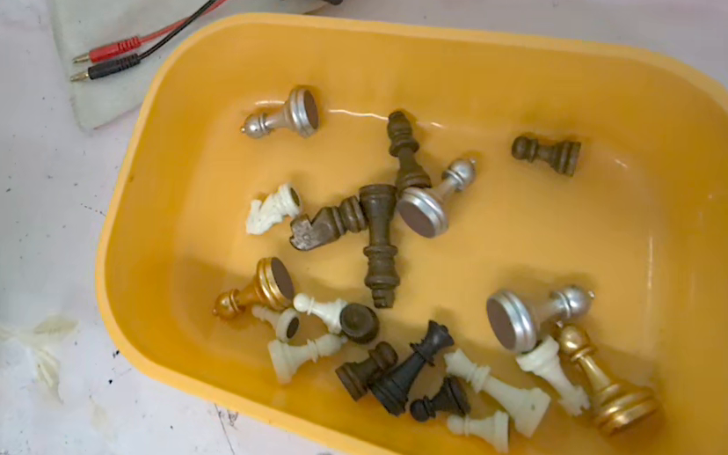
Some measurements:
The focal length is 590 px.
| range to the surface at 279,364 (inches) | 11.1 |
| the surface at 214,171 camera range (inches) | 12.6 |
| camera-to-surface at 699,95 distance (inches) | 9.9 |
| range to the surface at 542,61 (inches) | 10.4 |
